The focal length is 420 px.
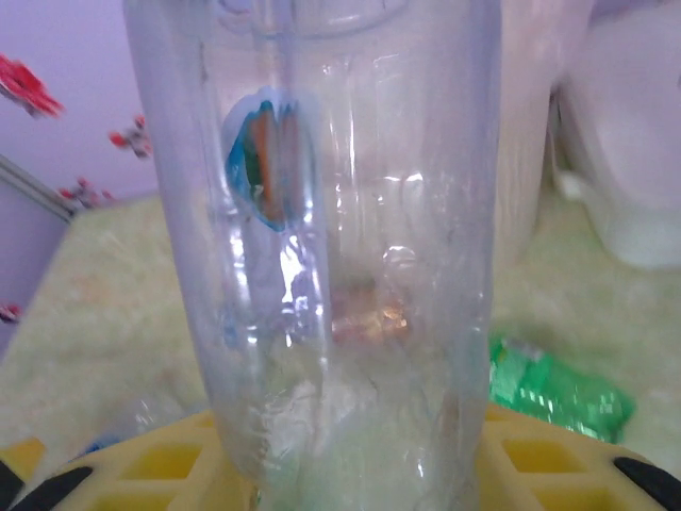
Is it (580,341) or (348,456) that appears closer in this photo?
(348,456)

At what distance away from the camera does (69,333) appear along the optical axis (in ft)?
2.11

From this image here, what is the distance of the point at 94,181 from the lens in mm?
794

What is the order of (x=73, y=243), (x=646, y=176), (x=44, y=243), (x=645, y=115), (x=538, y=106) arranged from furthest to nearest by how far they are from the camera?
1. (x=44, y=243)
2. (x=73, y=243)
3. (x=645, y=115)
4. (x=646, y=176)
5. (x=538, y=106)

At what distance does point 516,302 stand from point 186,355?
40.3cm

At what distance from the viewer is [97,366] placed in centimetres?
58.3

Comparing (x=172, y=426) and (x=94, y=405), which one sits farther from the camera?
(x=94, y=405)

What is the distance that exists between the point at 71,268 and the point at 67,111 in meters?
0.27

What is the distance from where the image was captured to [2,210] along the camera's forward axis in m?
0.77

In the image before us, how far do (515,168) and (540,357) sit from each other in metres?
0.15

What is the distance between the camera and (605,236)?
392 mm

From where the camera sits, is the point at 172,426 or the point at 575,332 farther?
the point at 575,332

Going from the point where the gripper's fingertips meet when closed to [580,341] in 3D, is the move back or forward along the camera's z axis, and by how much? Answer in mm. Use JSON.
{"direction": "forward", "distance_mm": 278}

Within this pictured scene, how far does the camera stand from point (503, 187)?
0.31m

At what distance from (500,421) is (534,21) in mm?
206

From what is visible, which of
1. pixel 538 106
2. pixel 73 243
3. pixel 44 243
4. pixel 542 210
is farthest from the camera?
pixel 44 243

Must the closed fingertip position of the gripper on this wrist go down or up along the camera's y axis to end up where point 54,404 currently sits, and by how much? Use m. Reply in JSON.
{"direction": "down", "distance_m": 0.172}

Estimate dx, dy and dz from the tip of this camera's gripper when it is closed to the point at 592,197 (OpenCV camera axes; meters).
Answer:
(0.229, -0.091, 0.288)

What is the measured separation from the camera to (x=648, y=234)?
1.138ft

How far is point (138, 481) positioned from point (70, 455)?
23.61 inches

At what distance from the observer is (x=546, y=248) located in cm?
42.8

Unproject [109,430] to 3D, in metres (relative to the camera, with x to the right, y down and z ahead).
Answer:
(-0.296, 0.220, 0.517)

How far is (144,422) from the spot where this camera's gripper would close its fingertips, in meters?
0.51

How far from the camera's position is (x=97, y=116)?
2.159 ft

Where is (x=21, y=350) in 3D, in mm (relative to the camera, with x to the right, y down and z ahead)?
(-523, 154, 666)

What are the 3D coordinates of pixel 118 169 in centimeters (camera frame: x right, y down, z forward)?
(-41.5, -15.9, 75.8)

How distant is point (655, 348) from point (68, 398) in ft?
2.29
